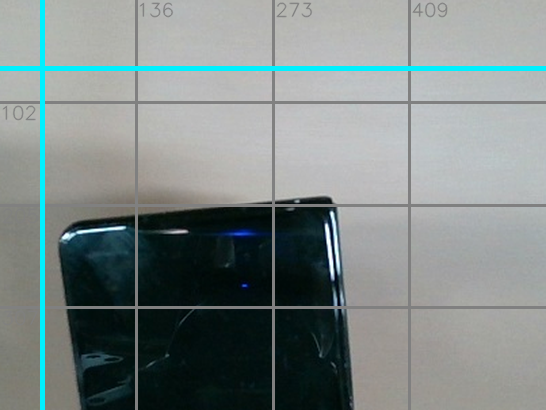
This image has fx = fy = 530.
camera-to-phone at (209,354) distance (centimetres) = 13
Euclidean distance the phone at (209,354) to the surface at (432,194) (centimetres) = 13
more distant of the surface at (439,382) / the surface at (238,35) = surface at (439,382)
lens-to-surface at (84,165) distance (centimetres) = 19
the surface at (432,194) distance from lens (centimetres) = 22
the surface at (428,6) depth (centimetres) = 21
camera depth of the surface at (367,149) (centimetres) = 21
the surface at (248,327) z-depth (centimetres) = 13
